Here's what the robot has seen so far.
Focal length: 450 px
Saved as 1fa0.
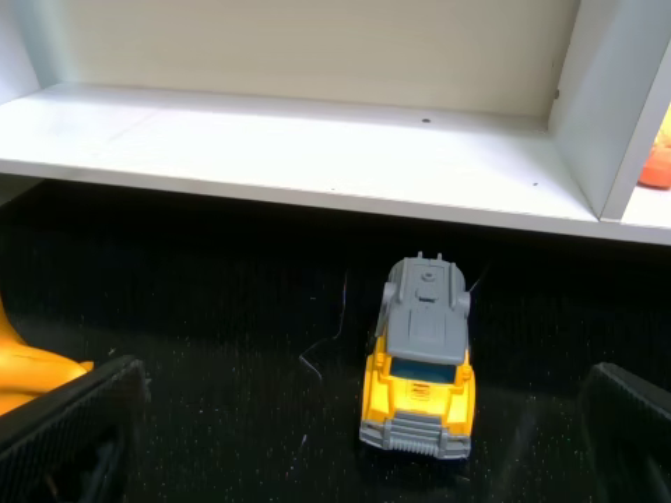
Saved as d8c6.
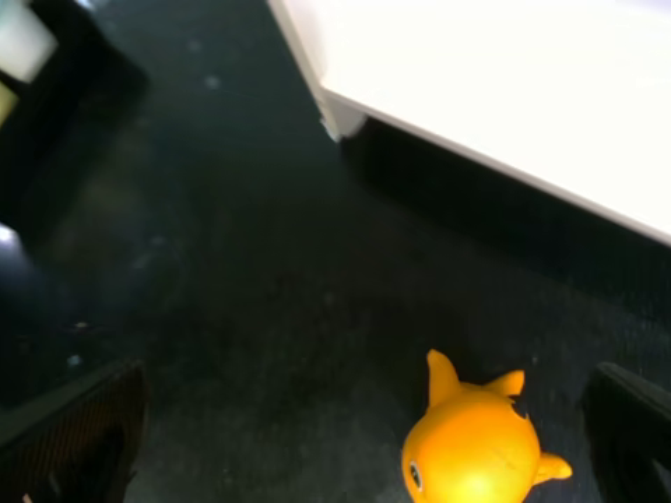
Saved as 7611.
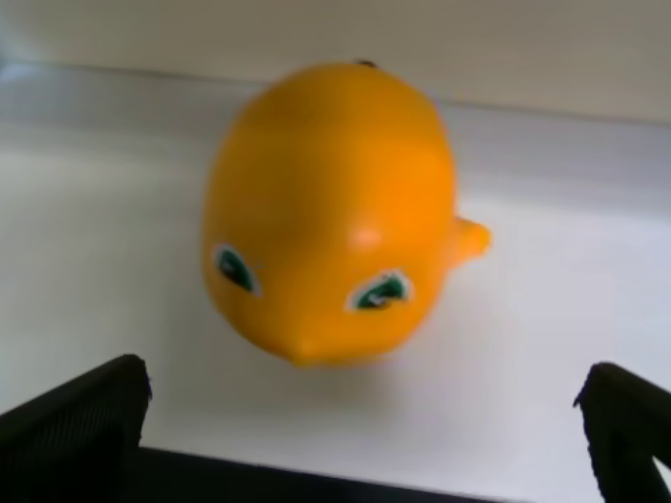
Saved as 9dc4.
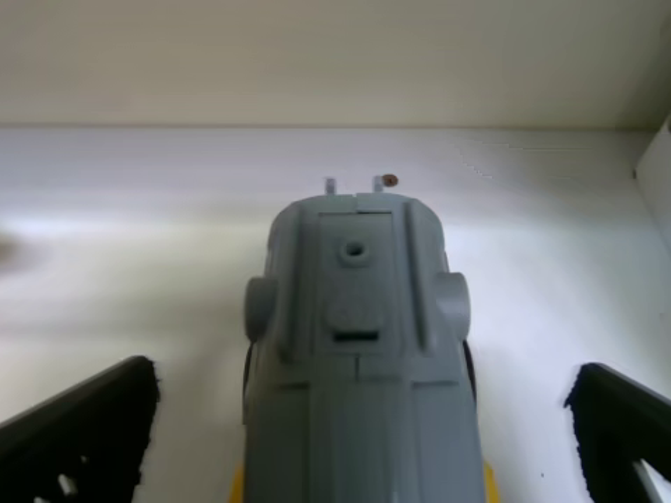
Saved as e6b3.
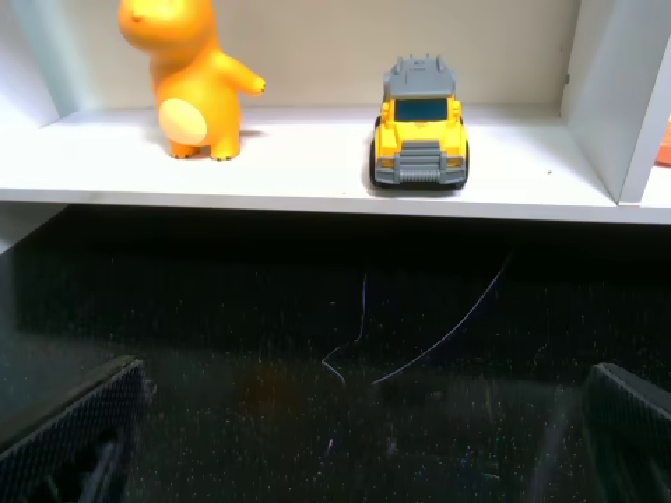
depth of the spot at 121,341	33.2 centimeters
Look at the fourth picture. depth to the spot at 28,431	7.2 centimeters
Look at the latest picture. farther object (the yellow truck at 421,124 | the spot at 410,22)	the spot at 410,22
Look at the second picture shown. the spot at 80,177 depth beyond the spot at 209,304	8.5 centimeters
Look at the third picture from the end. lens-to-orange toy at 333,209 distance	7.9 centimeters
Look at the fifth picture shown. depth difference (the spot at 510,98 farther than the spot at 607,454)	34.8 centimeters
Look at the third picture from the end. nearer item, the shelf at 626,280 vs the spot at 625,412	the spot at 625,412
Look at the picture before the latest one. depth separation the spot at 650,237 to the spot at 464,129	4.3 centimeters
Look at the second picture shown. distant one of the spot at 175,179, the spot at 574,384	the spot at 175,179
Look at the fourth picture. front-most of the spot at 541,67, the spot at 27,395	the spot at 27,395
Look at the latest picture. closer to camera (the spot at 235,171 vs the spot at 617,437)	the spot at 617,437
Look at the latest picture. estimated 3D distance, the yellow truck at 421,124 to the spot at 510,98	20.9 centimeters
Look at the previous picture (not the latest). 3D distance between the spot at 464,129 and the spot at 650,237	9.3 centimeters
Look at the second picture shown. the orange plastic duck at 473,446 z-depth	20.3 centimeters
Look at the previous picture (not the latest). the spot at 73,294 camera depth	17.2 centimeters
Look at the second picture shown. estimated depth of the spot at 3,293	45.9 centimeters
